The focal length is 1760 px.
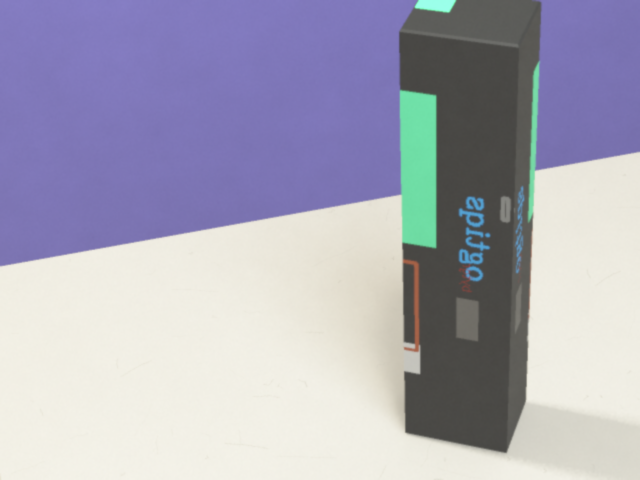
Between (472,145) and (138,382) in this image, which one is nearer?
(472,145)

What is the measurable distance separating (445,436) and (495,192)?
0.13m

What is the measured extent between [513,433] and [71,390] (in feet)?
0.62

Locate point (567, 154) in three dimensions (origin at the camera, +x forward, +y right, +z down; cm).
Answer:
(125.0, 17.6, -6.1)

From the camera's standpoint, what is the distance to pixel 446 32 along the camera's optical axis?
61.2cm

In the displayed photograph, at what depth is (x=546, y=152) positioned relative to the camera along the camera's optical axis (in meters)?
1.24

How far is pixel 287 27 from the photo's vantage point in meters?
1.13

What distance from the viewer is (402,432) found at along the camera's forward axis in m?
0.73

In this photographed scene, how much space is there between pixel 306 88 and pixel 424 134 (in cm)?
53.3

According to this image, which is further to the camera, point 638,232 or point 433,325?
point 638,232

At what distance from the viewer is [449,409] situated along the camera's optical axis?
710mm

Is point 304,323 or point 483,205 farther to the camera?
point 304,323

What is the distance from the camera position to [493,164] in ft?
2.08

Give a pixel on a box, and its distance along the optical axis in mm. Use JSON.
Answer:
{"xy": [467, 215], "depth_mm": 651}

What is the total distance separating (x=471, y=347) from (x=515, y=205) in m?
0.07

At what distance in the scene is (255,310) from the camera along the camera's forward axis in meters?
0.80

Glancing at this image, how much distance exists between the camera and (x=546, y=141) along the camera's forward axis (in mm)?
1238

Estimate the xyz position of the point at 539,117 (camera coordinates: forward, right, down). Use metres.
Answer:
(1.225, 0.153, -0.085)
